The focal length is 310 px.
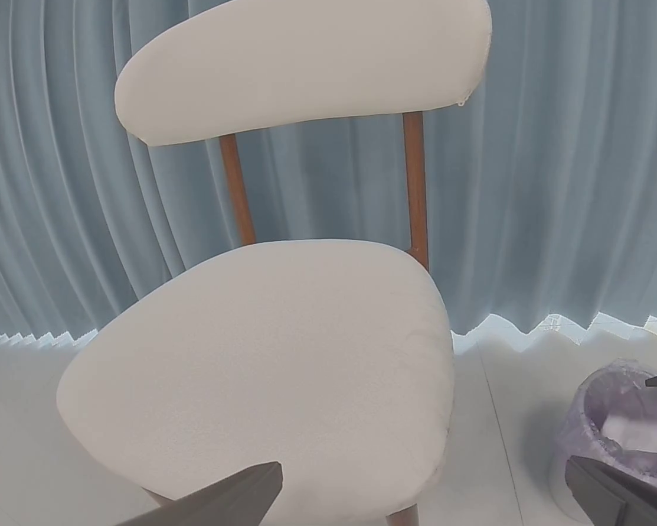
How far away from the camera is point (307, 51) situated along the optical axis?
1.071 ft

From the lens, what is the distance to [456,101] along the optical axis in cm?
30.5

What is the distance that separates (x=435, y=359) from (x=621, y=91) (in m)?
0.81

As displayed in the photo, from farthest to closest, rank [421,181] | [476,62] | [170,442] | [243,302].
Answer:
[421,181], [243,302], [476,62], [170,442]

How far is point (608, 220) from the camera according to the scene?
0.59 m

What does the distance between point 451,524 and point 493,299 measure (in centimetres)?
63.5

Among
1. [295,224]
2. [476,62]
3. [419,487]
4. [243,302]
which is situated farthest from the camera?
[295,224]

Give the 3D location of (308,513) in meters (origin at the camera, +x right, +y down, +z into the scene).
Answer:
(-0.021, 0.142, 0.146)

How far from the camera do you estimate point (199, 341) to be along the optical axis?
29.8 cm

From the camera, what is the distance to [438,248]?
30.27 inches

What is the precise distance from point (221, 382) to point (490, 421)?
607mm

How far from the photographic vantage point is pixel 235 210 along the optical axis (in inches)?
22.14

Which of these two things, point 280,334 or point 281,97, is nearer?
point 280,334

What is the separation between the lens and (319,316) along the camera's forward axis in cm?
29.1

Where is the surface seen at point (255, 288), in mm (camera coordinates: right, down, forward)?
(-85, 28, 367)

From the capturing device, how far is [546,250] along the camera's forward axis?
62.8 cm

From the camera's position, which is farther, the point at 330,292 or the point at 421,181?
the point at 421,181

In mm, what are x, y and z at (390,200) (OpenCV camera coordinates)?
(134, -143, 681)

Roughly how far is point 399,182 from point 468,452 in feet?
1.97

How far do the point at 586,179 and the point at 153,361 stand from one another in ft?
3.08

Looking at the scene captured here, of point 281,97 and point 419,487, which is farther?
point 281,97

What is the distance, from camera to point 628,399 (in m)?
0.30

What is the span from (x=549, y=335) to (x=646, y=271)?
0.38 meters
